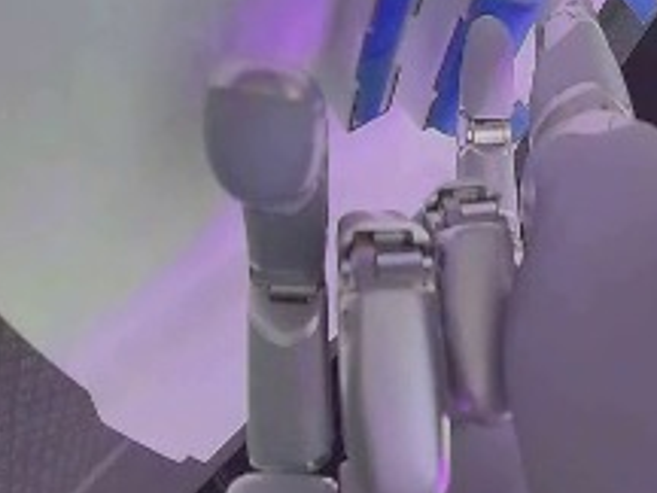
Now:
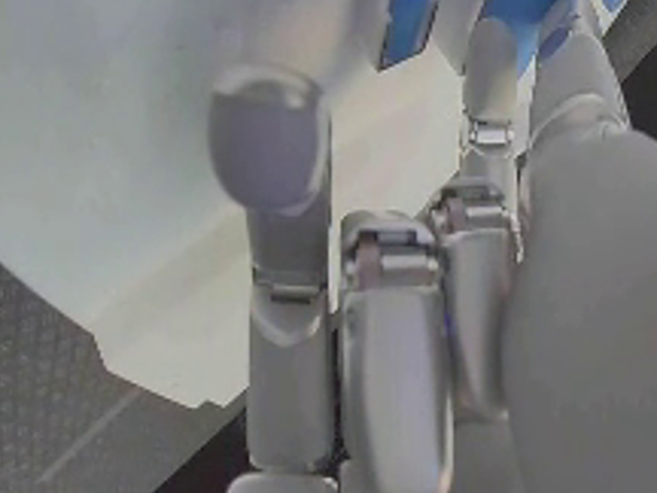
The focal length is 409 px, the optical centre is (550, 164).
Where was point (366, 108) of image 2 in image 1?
[337, 164]
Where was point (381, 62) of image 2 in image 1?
[351, 124]
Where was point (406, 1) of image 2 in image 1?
[371, 69]
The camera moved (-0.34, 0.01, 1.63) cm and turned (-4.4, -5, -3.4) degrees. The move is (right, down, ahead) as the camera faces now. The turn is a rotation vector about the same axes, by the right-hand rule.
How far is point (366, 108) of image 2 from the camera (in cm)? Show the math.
Match in image 1: (337, 164)
Lens distortion: too large to triangulate
Depth ≈ 14.4 cm
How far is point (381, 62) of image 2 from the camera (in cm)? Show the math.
Match in image 1: (351, 124)
Lens distortion: too large to triangulate
Depth ≈ 11.3 cm
